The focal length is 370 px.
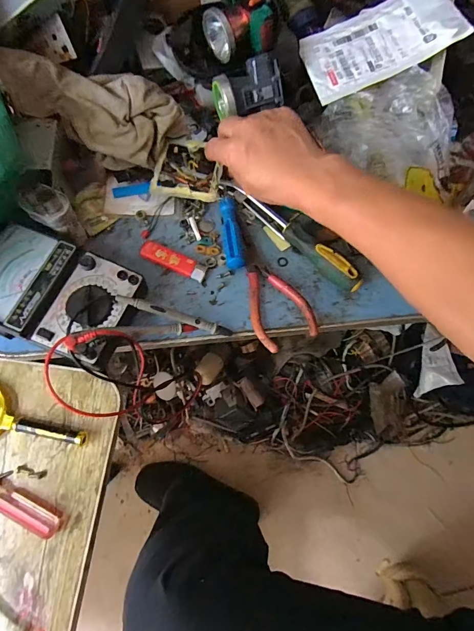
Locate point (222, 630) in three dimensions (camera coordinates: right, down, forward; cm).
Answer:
(-1.3, 30.0, 34.8)

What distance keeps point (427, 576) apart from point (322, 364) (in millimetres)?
486

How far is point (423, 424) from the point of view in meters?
0.83

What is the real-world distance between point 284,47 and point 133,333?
38.4 centimetres

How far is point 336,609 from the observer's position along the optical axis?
38.3 cm

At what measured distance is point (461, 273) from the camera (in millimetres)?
273

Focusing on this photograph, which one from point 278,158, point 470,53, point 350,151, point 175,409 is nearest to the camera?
point 278,158

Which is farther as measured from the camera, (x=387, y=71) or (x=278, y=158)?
(x=387, y=71)

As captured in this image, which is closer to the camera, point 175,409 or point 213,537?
point 213,537

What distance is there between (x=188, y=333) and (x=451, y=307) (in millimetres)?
253

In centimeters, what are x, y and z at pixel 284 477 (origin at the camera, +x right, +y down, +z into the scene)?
(10.3, 35.0, 78.8)

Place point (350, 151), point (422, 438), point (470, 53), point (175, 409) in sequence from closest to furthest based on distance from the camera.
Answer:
point (350, 151), point (470, 53), point (175, 409), point (422, 438)

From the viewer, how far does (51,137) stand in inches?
15.88

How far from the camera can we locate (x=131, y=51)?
450mm

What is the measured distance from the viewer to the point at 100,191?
46.5cm

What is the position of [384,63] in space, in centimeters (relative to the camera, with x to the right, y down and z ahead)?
(16.8, -28.8, 41.7)

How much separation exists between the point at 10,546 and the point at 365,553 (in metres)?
0.69

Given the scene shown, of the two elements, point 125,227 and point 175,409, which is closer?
point 125,227

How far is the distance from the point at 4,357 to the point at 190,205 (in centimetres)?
27.2

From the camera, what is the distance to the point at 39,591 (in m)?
0.32

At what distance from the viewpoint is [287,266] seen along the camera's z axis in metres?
0.45

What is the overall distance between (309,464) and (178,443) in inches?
11.48

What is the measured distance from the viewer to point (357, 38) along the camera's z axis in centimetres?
43.8
